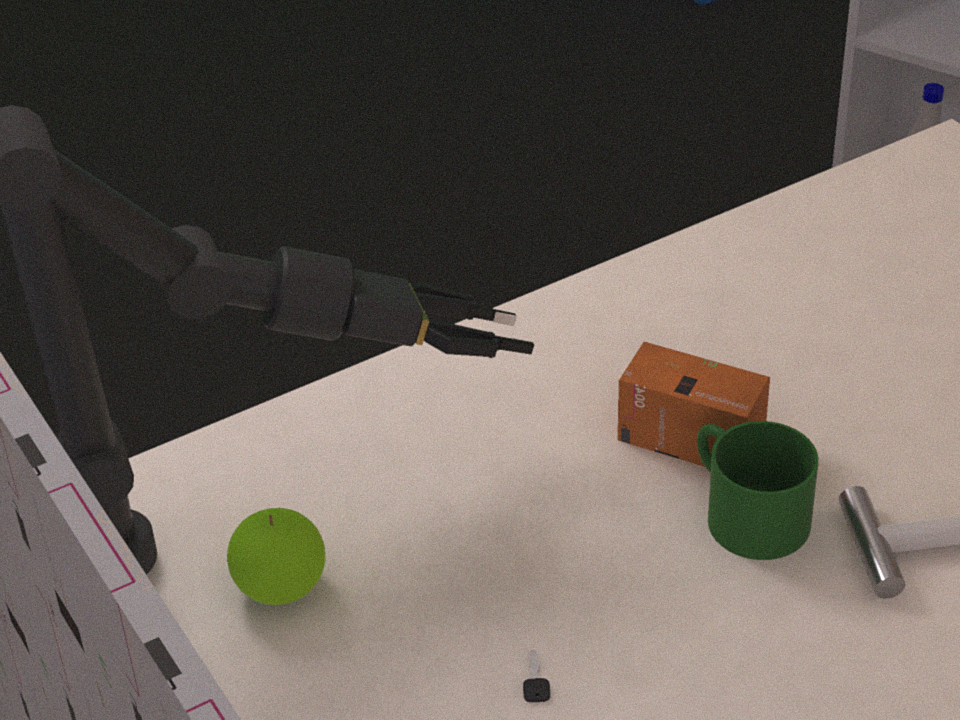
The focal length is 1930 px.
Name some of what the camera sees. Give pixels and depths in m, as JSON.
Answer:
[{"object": "box", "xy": [684, 400], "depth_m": 1.721}, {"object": "hammer", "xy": [890, 539], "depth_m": 1.656}]

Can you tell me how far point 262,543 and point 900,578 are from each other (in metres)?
0.536

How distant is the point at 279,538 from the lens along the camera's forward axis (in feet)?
5.273

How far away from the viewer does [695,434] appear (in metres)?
1.741

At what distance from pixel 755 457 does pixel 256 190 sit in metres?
2.116

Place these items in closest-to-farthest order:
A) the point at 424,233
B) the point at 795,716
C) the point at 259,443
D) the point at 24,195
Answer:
the point at 24,195, the point at 795,716, the point at 259,443, the point at 424,233

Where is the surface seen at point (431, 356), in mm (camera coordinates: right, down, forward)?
(-48, -3, 1892)

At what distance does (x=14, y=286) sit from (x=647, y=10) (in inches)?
58.98

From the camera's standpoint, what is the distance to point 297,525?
1621 millimetres

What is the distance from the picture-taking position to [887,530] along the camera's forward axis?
165.9 centimetres

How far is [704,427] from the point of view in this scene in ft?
5.602

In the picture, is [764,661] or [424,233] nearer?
[764,661]

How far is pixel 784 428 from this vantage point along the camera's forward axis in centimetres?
168.2

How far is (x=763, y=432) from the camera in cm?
169.3

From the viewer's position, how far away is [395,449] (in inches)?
70.59

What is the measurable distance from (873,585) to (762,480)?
0.506ft

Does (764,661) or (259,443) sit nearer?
(764,661)

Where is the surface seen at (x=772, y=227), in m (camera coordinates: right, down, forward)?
(0.308, -0.140, 2.031)
